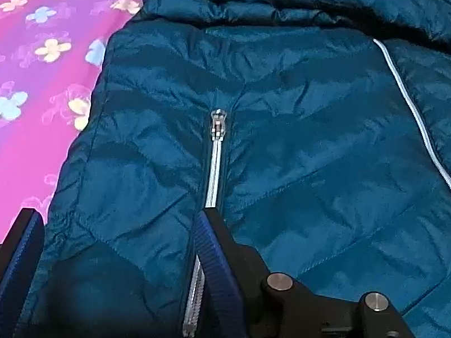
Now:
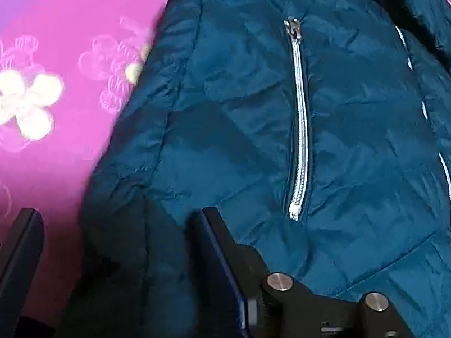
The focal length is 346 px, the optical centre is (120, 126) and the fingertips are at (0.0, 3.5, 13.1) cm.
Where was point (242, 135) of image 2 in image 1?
[134, 266]
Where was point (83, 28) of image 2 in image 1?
[15, 195]
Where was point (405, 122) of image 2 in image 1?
[370, 170]
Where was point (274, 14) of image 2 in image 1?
[195, 116]
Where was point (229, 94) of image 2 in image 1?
[121, 230]
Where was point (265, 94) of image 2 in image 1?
[159, 219]
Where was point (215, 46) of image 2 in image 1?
[103, 188]
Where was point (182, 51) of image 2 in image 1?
[67, 206]
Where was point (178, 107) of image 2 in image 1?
[64, 256]
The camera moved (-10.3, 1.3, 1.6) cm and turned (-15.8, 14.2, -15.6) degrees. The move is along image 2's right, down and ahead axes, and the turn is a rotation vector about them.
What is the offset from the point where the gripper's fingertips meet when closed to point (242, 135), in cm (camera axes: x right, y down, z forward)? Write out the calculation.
Match in image 1: (134, 266)
Lens distortion: small
Without the rotation = (134, 266) rotated by (15.8, -14.2, 15.6) degrees = (25, 154)
Disparity in x = 25 - 242 = -217 px
Pixels from centre = 25 - 120 = -95 px
Depth = (focal length · move right - pixels from centre · move ahead) / disparity = (346 · (-10.3) - (-95) · 1.6) / (-217) = (-3563.8 - (-152)) / (-217) = -3411.8 / (-217) = 15.7 cm
Right of the camera ≈ 5.8 cm
Down from the camera ≈ 0.4 cm
Offset = (right, down, depth) - fingertips = (5.8, 0.4, 15.7) - (0.0, 3.5, 13.1) = (5.8, -3.1, 2.6) cm
Between the fingers? no
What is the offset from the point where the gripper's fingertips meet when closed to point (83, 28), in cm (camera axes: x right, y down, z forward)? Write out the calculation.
Match in image 1: (15, 195)
Lens distortion: small
Without the rotation = (15, 195) rotated by (15.8, -14.2, 15.6) degrees = (-91, 55)
Disparity in x = -91 - 83 = -174 px
Pixels from centre = -91 - 120 = -211 px
Depth = (focal length · move right - pixels from centre · move ahead) / disparity = (346 · (-10.3) - (-211) · 1.6) / (-174) = (-3563.8 - (-337.6)) / (-174) = -3226.2 / (-174) = 18.5 cm
Right of the camera ≈ -2.0 cm
Down from the camera ≈ -5.4 cm
Offset = (right, down, depth) - fingertips = (-2.0, -5.4, 18.5) - (0.0, 3.5, 13.1) = (-2.0, -8.9, 5.4) cm
Between the fingers? no
